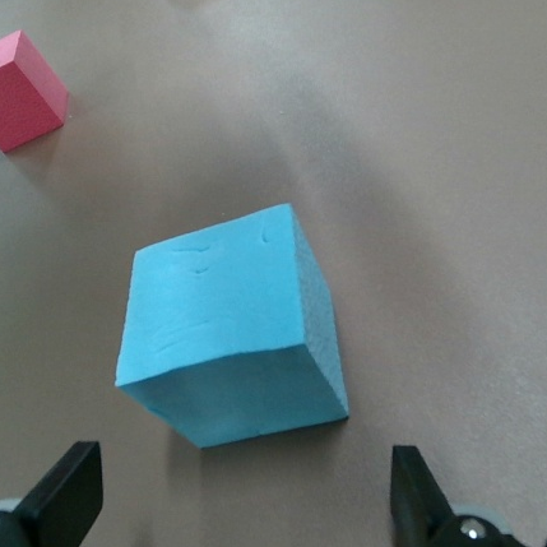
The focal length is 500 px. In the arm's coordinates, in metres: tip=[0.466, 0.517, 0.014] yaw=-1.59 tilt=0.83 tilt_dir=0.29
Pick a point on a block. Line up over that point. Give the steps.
Block: at (231, 356)
Spot straight below the gripper: (275, 476)
Offset right in the image ≈ 0.007 m (measured in the arm's xy plane; from this camera angle, the point appears left of the landing spot)
Offset up in the image ≈ 0.020 m
Image right, in the arm's axes = (cos(yaw), sin(yaw)) = (cos(-1.59), sin(-1.59)) = (-0.019, -1.000)
Image up, in the arm's axes = (-sin(yaw), cos(yaw)) = (1.000, -0.019)
Move = offset right · image right + offset up · image up = 0.007 · (-0.019, -1.000) + 0.020 · (1.000, -0.019) = (0.020, -0.007) m
Target = tip + move = (0.466, 0.517) + (0.020, -0.007) = (0.486, 0.510) m
Distance to move = √(0.020² + (-0.007)²) = 0.021 m
Already lined up (within 0.02 m)? 0.021 ≥ 0.02, so no
